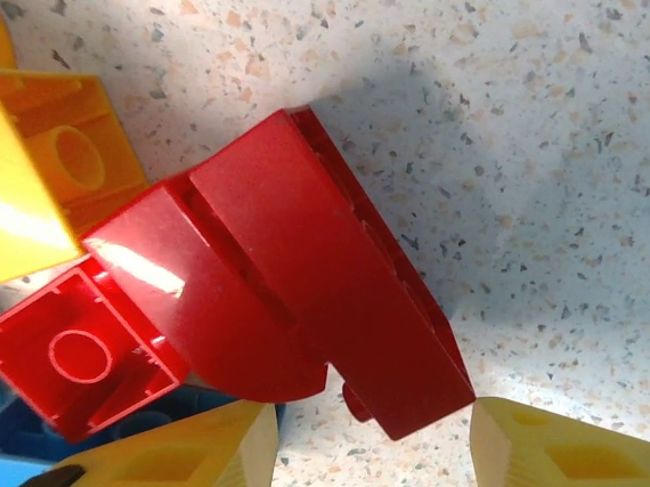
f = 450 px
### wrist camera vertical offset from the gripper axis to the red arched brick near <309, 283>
In the eye-in-hand camera, the up/down gap between the gripper's aim and the red arched brick near <309, 283> is 3.3cm up.

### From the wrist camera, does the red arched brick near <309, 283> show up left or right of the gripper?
From the hand's current position, the red arched brick near <309, 283> is to the left.

